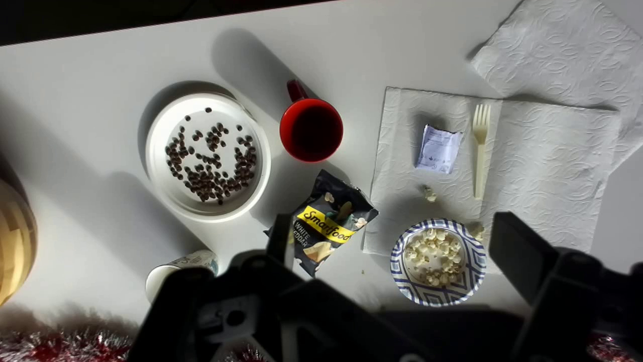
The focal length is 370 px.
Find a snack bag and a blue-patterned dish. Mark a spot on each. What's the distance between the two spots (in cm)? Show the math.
Snack bag: at (329, 227), depth ≈ 58.0 cm
Blue-patterned dish: at (473, 262), depth ≈ 58.7 cm
Gap in the image plane ≈ 23.7 cm
Depth gap = 58.7 - 58.0 = 0.7 cm
Distance = sqrt(gap in the image plane^2 + depth gap^2) = sqrt(23.7^2 + 0.7^2) = 23.7 cm
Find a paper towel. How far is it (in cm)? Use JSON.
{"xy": [547, 166], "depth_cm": 57.4}
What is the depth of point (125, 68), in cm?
63.5
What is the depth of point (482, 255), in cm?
57.2
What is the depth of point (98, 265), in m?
0.703
